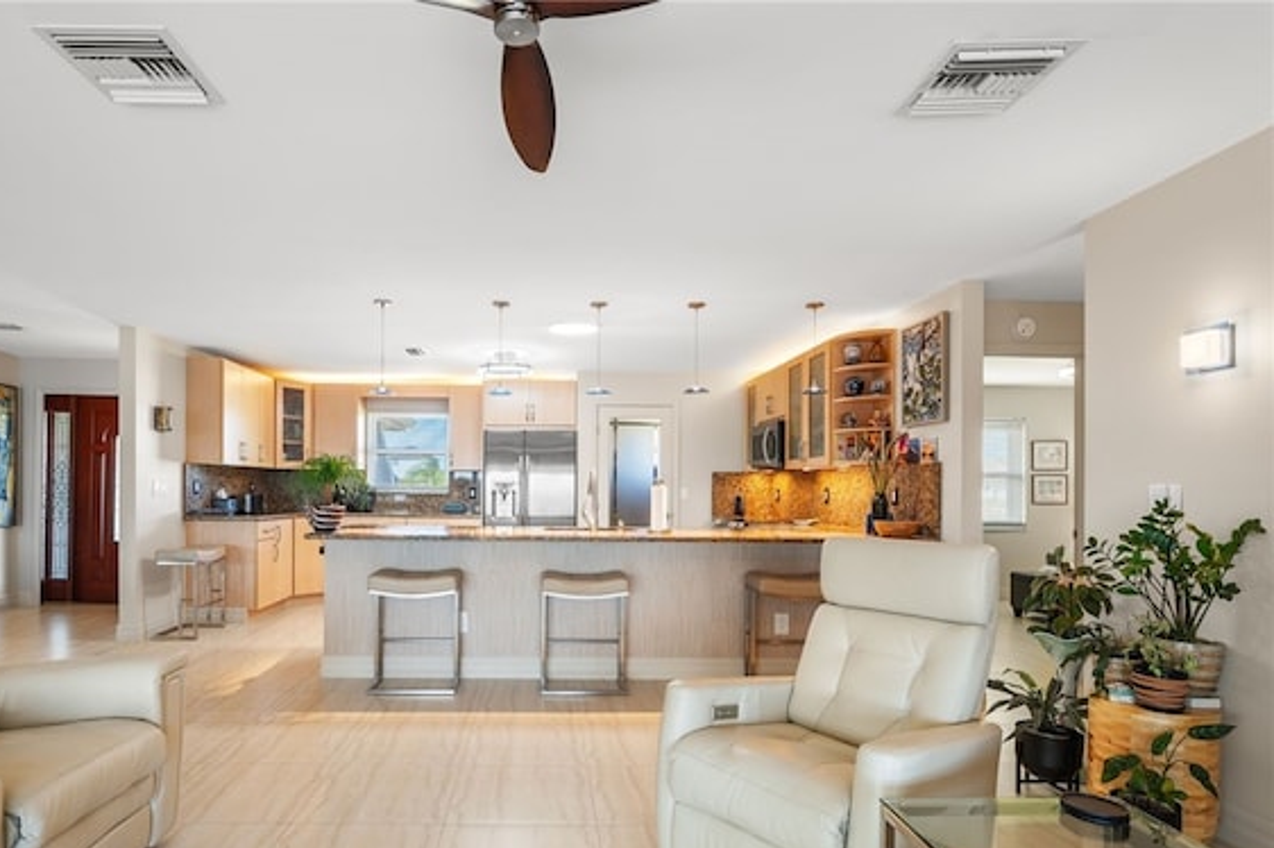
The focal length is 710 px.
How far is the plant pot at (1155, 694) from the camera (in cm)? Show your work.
Edge pixels: (1130, 684), (1188, 694)
Physical size ≈ 20.7 cm
Size in the image = √((1188 - 1130)² + (694 - 684)²) = 59 px
Depth = focal length × physical size / size in the image = 710 × 20.7 / 59 = 249.1 cm
